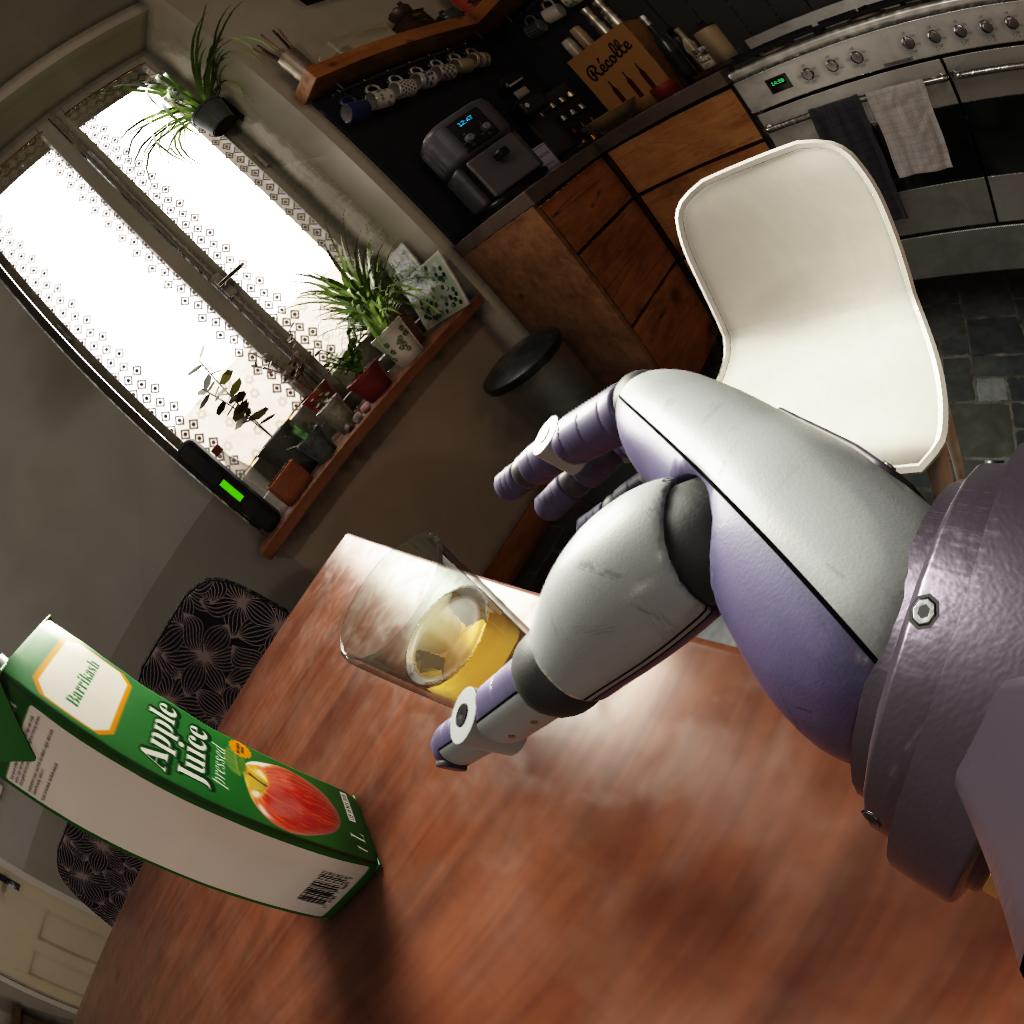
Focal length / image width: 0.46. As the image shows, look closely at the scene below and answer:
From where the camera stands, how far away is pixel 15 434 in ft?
2.393

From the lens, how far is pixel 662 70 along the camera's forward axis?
3.565 feet

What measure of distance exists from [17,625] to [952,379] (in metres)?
2.563

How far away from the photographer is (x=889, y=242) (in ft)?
1.380

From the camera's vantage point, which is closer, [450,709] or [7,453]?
[450,709]

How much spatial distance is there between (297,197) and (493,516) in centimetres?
136.0

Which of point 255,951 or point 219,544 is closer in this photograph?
point 255,951

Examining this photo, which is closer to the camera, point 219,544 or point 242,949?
point 242,949

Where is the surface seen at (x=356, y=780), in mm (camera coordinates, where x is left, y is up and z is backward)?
(106, -184, -278)

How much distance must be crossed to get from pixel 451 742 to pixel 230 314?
157.7 centimetres

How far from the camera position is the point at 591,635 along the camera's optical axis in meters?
0.089

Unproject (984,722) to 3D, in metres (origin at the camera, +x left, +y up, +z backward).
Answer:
(-0.042, -0.019, -0.024)

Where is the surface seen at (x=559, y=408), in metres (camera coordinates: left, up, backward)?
(-0.129, 0.282, -1.269)

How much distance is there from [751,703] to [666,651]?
103 mm

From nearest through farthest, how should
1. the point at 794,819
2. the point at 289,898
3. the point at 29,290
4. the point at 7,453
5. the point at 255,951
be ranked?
1. the point at 794,819
2. the point at 289,898
3. the point at 255,951
4. the point at 7,453
5. the point at 29,290

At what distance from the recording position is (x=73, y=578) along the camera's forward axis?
850 mm

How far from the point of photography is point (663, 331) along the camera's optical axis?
1359 millimetres

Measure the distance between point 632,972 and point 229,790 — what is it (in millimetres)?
198

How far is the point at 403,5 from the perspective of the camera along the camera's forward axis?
985 millimetres

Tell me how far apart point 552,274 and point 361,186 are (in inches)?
27.01

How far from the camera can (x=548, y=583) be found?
0.100 metres

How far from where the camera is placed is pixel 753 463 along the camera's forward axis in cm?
6.9

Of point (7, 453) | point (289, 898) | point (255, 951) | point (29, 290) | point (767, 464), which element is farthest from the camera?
point (29, 290)
